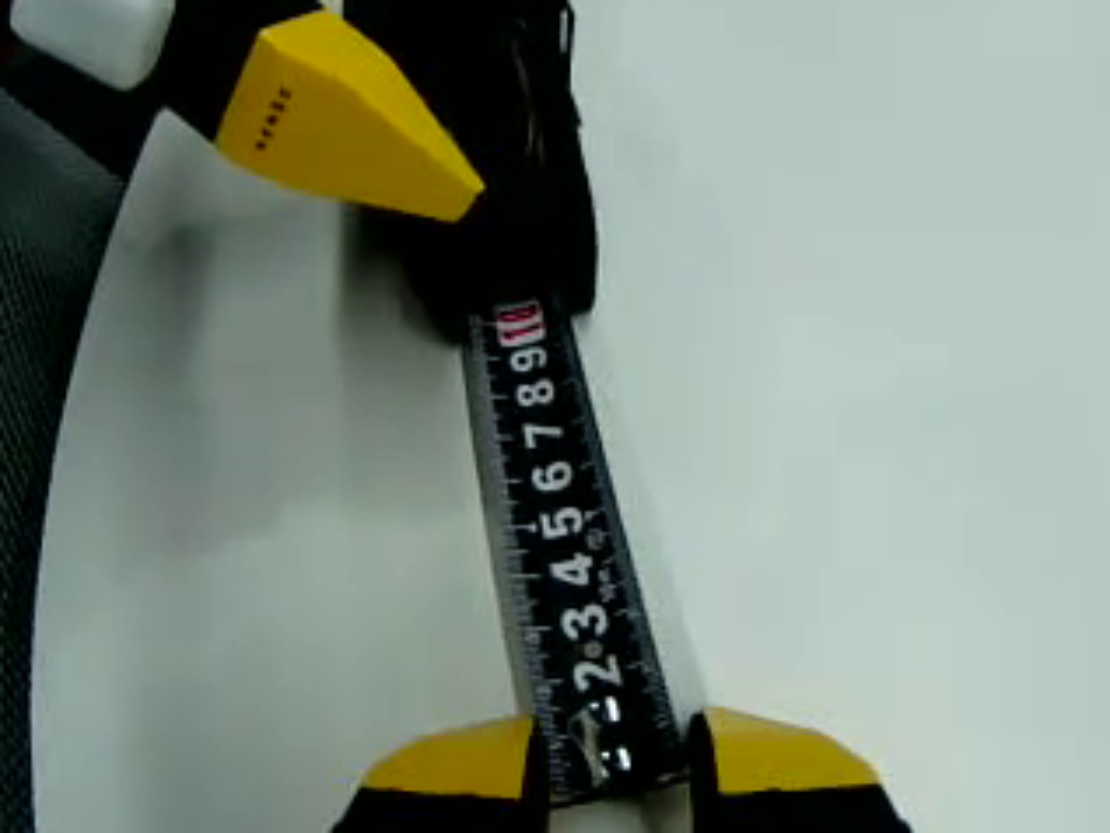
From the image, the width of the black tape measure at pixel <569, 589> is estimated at 2.4 centimeters.
